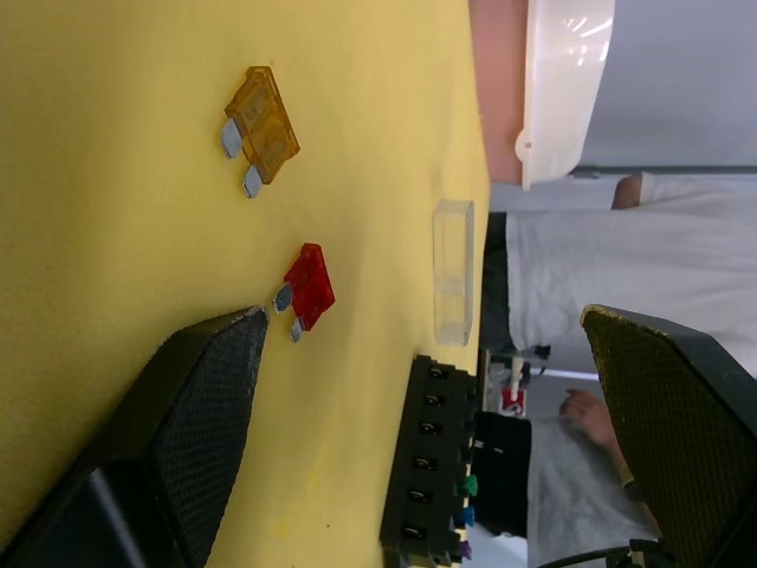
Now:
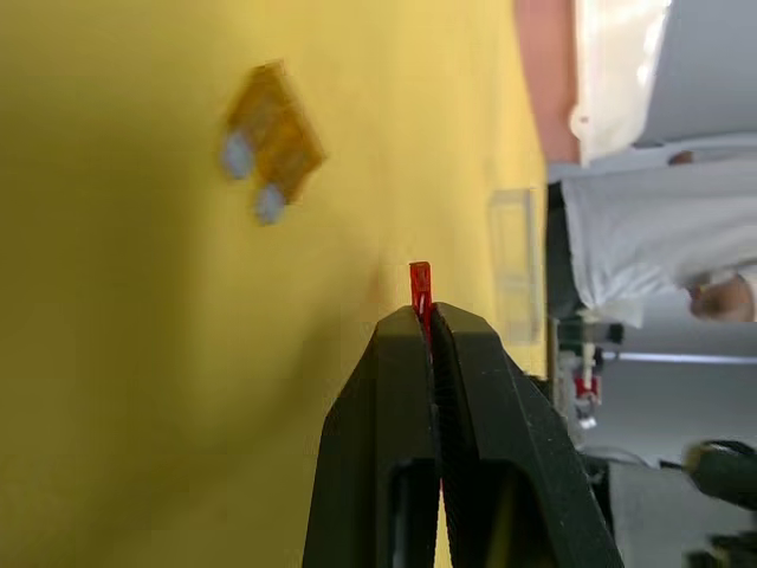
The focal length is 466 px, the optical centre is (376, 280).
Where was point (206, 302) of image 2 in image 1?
[197, 254]
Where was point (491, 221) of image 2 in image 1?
[435, 227]
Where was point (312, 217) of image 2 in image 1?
[284, 197]
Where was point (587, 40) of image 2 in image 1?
[535, 72]
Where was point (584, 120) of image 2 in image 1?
[528, 145]
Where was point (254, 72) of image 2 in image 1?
[249, 71]
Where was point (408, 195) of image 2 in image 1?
[364, 192]
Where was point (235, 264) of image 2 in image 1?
[221, 227]
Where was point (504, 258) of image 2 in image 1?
[444, 262]
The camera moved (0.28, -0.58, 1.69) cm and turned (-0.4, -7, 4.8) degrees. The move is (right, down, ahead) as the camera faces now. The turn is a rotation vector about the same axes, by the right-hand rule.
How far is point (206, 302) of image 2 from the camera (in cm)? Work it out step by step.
Same point in image 1: (197, 254)
Lens distortion: small
Without the rotation = (197, 254) rotated by (0.4, 7, -4.8) degrees = (258, 264)
Parallax in x = 258 - 206 = 52 px
Pixels from centre = 258 - 376 = -118 px
Depth = (focal length * move right - pixels from centre * move ahead) / parallax = (466 * 0.28 - (-118) * 1.69) / 52 = (130.48 - (-199.42)) / 52 = 329.9 / 52 = 6.3 cm
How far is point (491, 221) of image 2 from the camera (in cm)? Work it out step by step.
Same point in image 1: (435, 227)
Lens distortion: small
Without the rotation = (435, 227) rotated by (0.4, 7, -4.8) degrees = (489, 215)
Parallax in y = 215 - 221 = -6 px, too small to triangulate
Estimated depth ~ 25.8 cm
